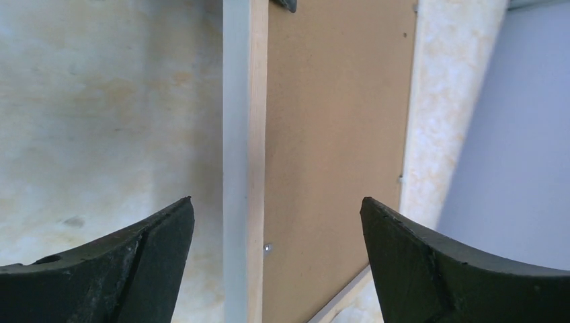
Prompt: How far away from the viewer does the spot at (208,216) sit?
[A] 0.58 m
[B] 0.27 m
[C] 1.26 m
Response: B

Prompt: Which is farther out, the spot at (527,255) or the spot at (495,93)?
[A] the spot at (495,93)
[B] the spot at (527,255)
Response: A

Prompt: Distance between the spot at (495,93) and the spot at (87,17) please
[A] 0.71 m
[B] 0.47 m
Response: A

Prompt: I'd like the distance from the camera to the spot at (91,230).
[A] 0.21 m
[B] 0.45 m
Response: A

Prompt: How far is the spot at (30,88) from where the picture was taken?
[A] 0.18 m
[B] 0.34 m
Response: A

Prompt: Measure how far the spot at (527,255) and the spot at (30,88) are from each other.
[A] 1.26 m
[B] 0.68 m
[C] 2.35 m
[D] 4.37 m
Response: B

Prompt: Give the depth of the spot at (20,18) relative to the camera.
[A] 0.10 m
[B] 0.06 m
[C] 0.18 m
[D] 0.31 m
Response: C

Prompt: Is the spot at (87,17) more than 0.1 m from where the picture was taken?
[A] Yes
[B] No
Response: A

